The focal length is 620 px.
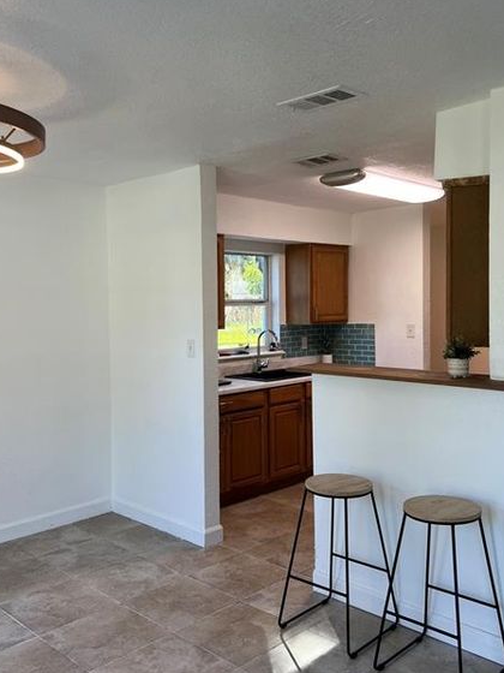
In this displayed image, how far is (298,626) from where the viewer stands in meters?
2.88

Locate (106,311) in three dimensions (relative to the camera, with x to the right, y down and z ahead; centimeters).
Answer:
(-106, -18, 456)

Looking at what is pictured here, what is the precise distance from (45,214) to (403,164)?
2.37m

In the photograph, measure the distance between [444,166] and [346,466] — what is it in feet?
4.97

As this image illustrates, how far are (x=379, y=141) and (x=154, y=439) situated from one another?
2380 millimetres

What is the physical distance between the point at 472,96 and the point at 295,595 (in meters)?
2.51

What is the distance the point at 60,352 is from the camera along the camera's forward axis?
4.31 metres

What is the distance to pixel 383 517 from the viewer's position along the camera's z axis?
2983mm

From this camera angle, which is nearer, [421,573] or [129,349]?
[421,573]

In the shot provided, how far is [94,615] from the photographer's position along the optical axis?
10.0ft

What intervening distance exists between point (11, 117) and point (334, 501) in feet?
7.31

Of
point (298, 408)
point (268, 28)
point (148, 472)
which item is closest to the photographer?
point (268, 28)

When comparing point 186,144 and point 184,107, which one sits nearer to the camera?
point 184,107

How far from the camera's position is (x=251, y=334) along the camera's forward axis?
5.72 metres

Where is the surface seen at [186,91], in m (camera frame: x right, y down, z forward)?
(-0.26, -0.99, 2.51)

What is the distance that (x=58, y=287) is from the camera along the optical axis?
428 cm

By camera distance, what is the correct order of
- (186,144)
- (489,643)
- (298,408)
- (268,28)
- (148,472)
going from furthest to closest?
(298,408) > (148,472) > (186,144) > (489,643) > (268,28)

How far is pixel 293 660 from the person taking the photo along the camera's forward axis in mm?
2604

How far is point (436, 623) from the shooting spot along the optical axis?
276cm

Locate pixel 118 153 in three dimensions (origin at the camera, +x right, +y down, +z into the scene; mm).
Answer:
(-744, -1020, 3475)

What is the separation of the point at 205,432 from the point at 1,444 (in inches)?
52.3

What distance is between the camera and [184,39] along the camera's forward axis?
2.02 meters
